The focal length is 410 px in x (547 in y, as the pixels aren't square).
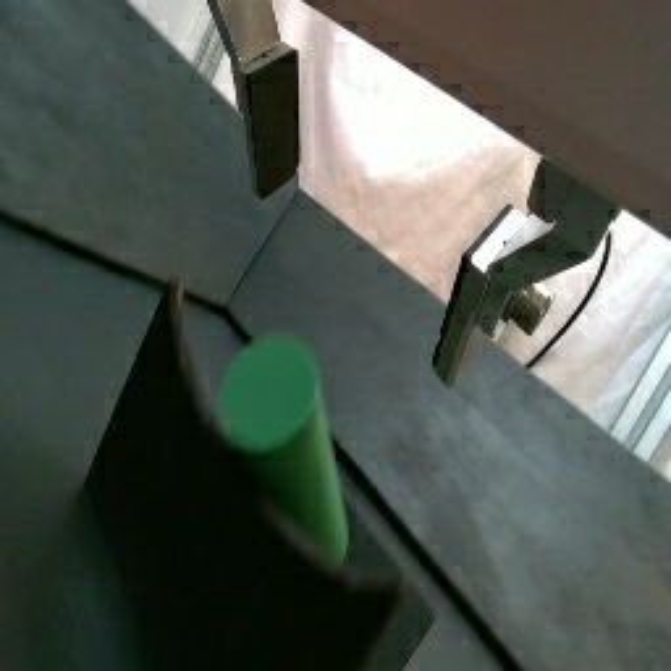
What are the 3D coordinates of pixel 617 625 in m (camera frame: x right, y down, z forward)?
(0.203, 0.150, 0.284)

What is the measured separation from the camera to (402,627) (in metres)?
0.184

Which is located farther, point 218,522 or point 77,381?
point 77,381

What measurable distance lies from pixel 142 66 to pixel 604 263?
0.508m

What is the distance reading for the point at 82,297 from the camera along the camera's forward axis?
289 millimetres

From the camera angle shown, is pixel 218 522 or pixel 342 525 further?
pixel 342 525

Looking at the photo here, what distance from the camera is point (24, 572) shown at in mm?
129

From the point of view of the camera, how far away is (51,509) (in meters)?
0.151

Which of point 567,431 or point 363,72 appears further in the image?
point 363,72

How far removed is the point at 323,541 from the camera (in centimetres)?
16.9

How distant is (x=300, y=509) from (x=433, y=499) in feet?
0.725

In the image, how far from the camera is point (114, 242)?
0.356 metres

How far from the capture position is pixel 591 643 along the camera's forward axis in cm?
27.8

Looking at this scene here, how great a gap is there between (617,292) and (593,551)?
0.869 ft

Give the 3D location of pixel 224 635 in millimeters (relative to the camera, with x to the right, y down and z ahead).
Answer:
(-31, 67, 122)

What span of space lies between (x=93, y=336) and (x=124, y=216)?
14.1 cm

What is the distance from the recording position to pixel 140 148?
1.279 feet

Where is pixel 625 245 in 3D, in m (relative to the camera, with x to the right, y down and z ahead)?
(0.350, -0.082, 0.478)

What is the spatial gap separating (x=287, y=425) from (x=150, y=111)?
0.376 meters

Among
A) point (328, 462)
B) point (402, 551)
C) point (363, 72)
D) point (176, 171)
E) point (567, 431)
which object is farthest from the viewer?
point (363, 72)

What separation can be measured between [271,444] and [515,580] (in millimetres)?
262

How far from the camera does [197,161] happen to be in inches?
17.72

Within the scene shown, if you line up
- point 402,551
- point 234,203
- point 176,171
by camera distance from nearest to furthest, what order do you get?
point 402,551 → point 176,171 → point 234,203
